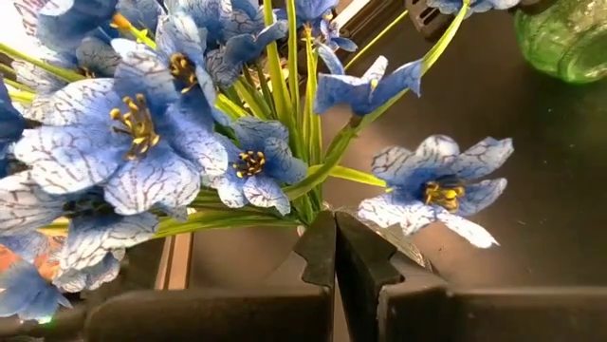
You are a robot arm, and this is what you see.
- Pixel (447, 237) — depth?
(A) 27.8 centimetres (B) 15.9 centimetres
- (A) 27.8 centimetres
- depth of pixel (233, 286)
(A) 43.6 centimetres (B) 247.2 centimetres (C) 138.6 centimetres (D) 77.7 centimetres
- (A) 43.6 centimetres
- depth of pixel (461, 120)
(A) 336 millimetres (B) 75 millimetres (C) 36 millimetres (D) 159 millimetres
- (A) 336 millimetres
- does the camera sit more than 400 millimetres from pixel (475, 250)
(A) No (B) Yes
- (A) No
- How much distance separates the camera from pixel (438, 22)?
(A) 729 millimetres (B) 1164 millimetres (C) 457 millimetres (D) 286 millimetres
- (D) 286 millimetres
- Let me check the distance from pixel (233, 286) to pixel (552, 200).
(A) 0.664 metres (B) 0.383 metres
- (B) 0.383 metres
